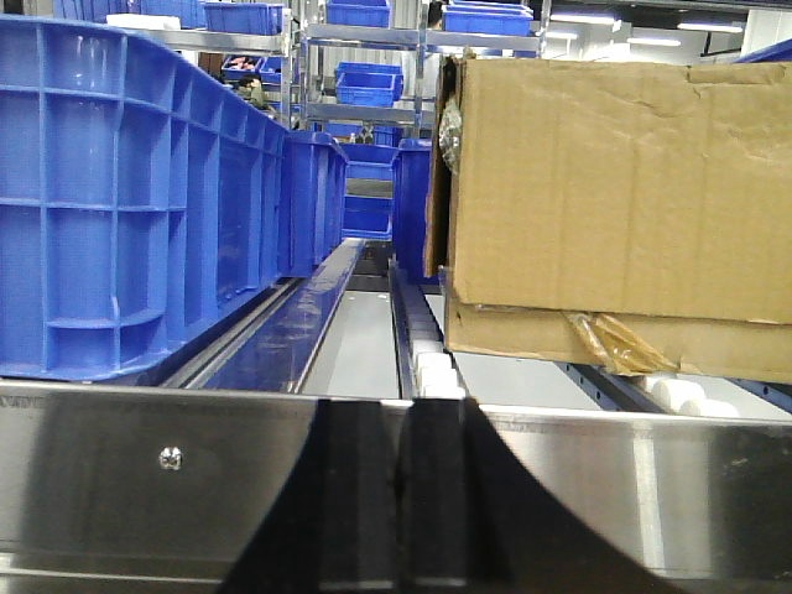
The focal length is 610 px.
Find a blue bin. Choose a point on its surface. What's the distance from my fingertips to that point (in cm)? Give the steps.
Where the fingertips would meet: at (396, 429), depth ≈ 12.0 cm
Blue bin: at (141, 180), depth ≈ 30.2 cm
Forward = object depth - fingertip depth = 30.2 - 12.0 = 18.2 cm
Right of the fingertips ≈ -12.6 cm
Down from the fingertips ≈ -7.8 cm
Total distance = sqrt(forward^2 + right^2 + down^2) = sqrt(18.2^2 + (-12.6)^2 + (-7.8)^2) = 23.5 cm
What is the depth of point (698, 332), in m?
0.390
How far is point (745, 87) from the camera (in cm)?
37.1
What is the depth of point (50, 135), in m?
0.271
